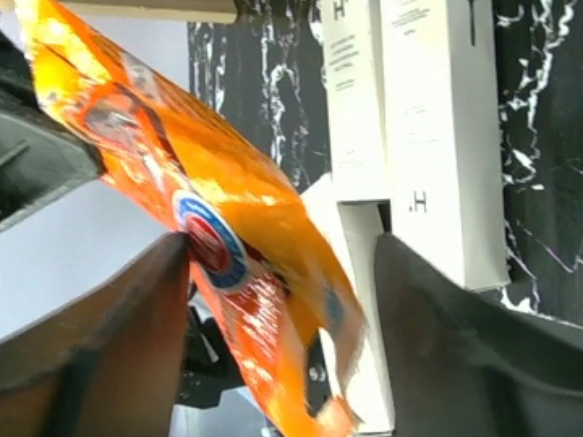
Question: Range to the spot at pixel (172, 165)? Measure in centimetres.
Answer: about 14.8 centimetres

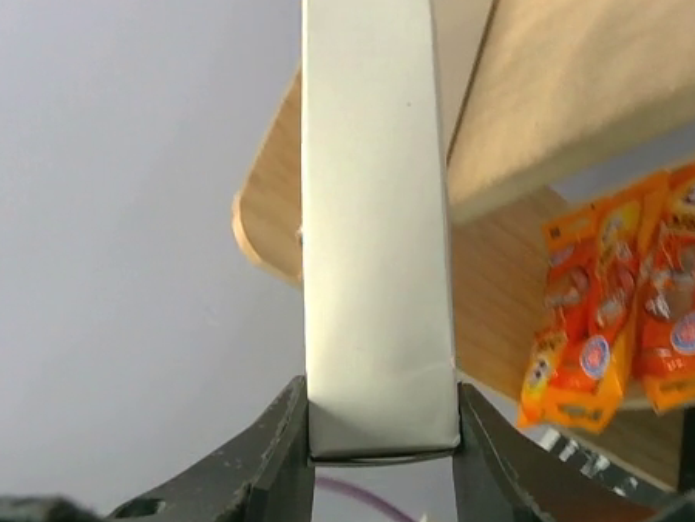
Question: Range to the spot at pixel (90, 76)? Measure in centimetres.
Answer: about 52.8 centimetres

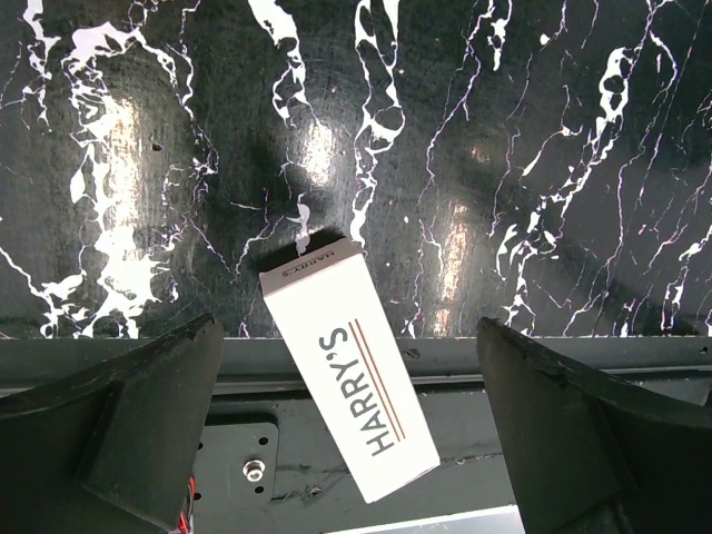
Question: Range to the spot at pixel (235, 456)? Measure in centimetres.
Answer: about 28.3 centimetres

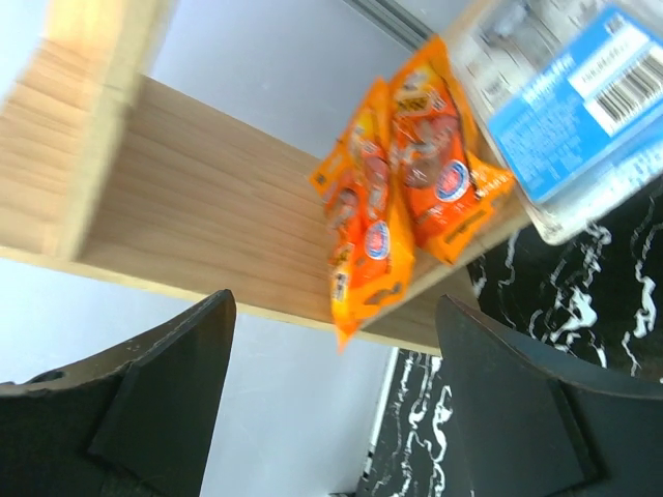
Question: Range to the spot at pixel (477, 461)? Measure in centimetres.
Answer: about 10.6 centimetres

